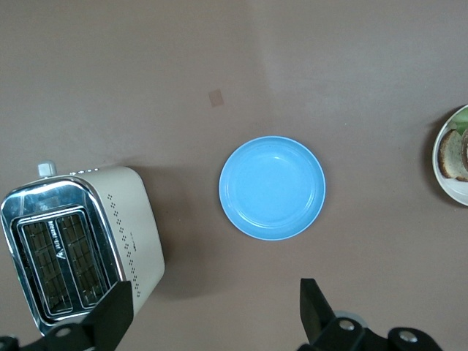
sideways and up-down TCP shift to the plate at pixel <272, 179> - 3.1 inches to the right, then 1.1 inches up
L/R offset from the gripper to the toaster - 8.4 inches to the left
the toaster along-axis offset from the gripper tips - 9.3 inches
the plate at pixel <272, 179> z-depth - 21.4 inches
